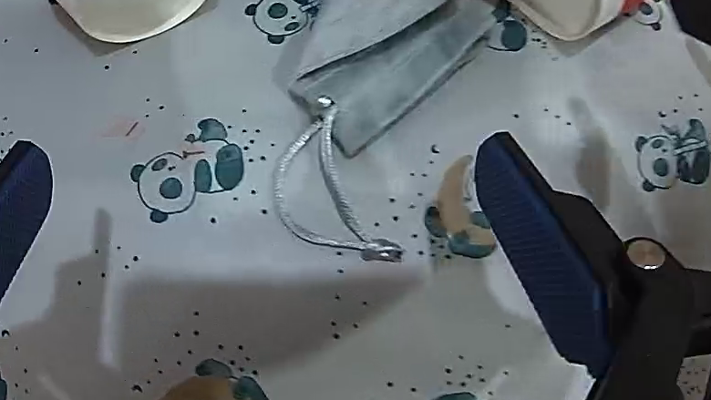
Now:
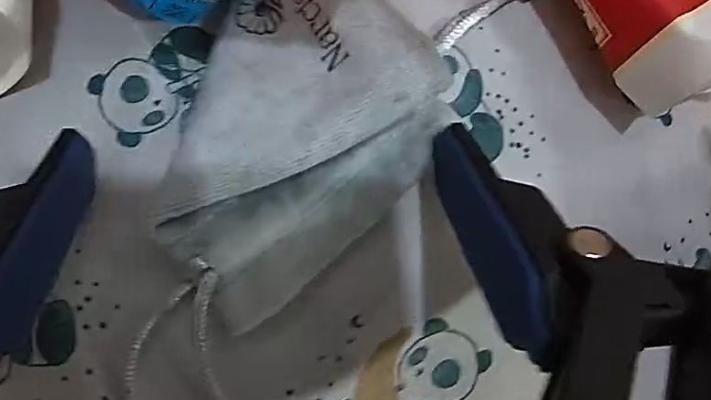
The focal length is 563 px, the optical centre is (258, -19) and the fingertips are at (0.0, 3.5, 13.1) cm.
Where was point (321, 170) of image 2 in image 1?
[401, 41]
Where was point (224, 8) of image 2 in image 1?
out of view
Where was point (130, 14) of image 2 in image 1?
out of view
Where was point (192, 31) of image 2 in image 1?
out of view
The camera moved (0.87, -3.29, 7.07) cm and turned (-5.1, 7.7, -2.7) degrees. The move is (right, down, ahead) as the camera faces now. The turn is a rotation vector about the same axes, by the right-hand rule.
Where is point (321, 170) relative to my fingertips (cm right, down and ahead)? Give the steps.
Same point in image 1: (401, 41)
Lens distortion: small
Without the rotation = (401, 41) rotated by (5.1, -7.7, 2.7) degrees = (320, -6)
Parallax in y = -6 - 170 = -176 px
Pixels from centre = -6 - (-19) = 13 px
Depth = (focal length * move down - pixels from centre * move ahead) / parallax = (563 * (-3.29) - 13 * 7.07) / (-176) = (-1852.27 - 91.91) / (-176) = -1944.18 / (-176) = 11.0 cm
Right of the camera ~ 1.3 cm
Down from the camera ~ 3.9 cm
From the fingertips = (right, down, depth) - fingertips = (1.3, 3.9, 11.0) - (0.0, 3.5, 13.1) = (1.3, 0.4, -2.1) cm
Between the fingers? yes
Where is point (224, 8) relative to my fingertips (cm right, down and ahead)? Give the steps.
Same point in image 1: out of view, so can't triangulate
Depth by eye ~ 13.9 cm
Right of the camera = (x - centre x) * depth / focal length = (224 - 258) * 13.9 / 563 = -0.8 cm
Down from the camera = (y - centre y) * depth / focal length = (8 - (-19)) * 13.9 / 563 = 0.7 cm
From the fingertips = (right, down, depth) - fingertips = (-0.8, 0.7, 13.9) - (0.0, 3.5, 13.1) = (-0.8, -2.8, 0.8) cm
Between the fingers? no
